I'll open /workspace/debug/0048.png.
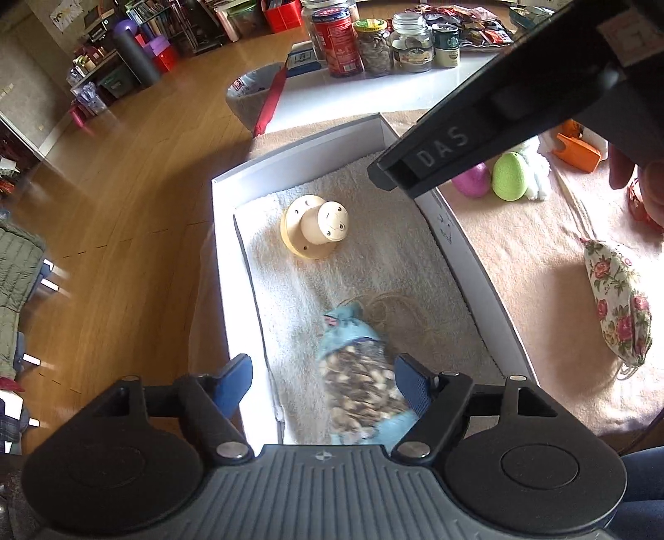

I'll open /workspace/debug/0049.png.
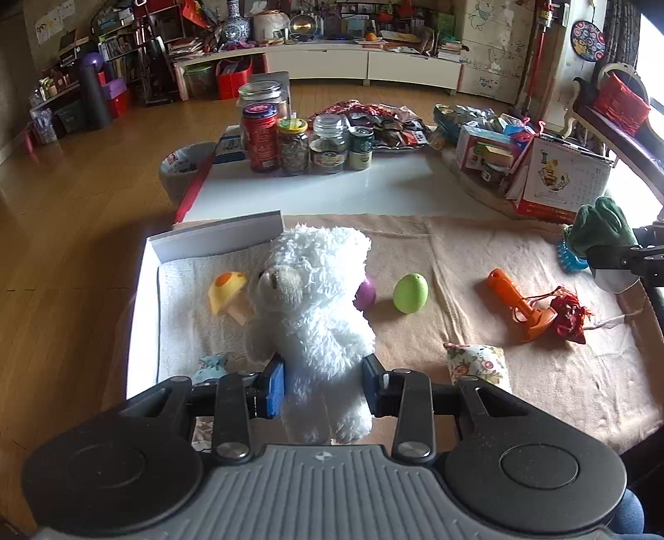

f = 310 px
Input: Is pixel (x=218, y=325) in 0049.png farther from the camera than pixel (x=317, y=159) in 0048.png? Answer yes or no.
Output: Yes.
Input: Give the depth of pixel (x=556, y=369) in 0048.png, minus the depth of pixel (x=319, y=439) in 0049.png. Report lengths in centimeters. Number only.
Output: 11.9
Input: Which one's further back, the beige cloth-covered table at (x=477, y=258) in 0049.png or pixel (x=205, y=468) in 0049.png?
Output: beige cloth-covered table at (x=477, y=258) in 0049.png
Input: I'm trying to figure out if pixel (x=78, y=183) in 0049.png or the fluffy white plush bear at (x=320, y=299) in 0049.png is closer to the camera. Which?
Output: fluffy white plush bear at (x=320, y=299) in 0049.png
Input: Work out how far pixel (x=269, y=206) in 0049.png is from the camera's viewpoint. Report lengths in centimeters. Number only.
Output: 60.9
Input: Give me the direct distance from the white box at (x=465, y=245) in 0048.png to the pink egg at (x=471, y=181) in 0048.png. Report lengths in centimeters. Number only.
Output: 15.7
